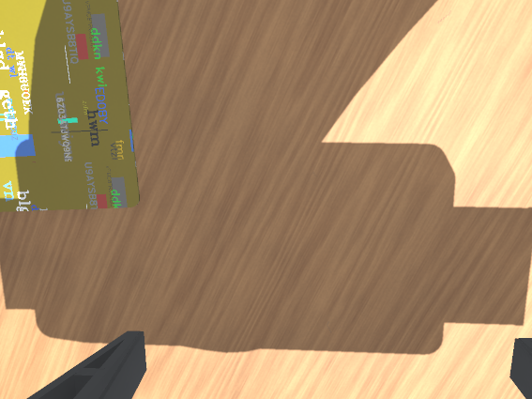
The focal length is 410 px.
The separation between the fingertips and the card measures 11.9 centimetres.
In the wrist camera frame, the gripper points at the spot at (243,363) by going down.
The forward offset of the spot at (235,350) from the gripper's fingertips along the tool axis is 3.5 centimetres.
